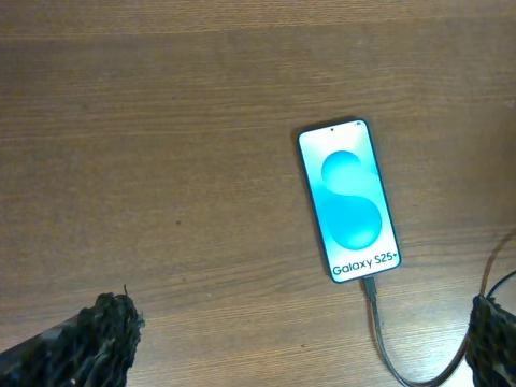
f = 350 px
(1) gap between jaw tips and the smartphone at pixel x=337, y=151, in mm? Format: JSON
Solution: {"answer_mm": 276}
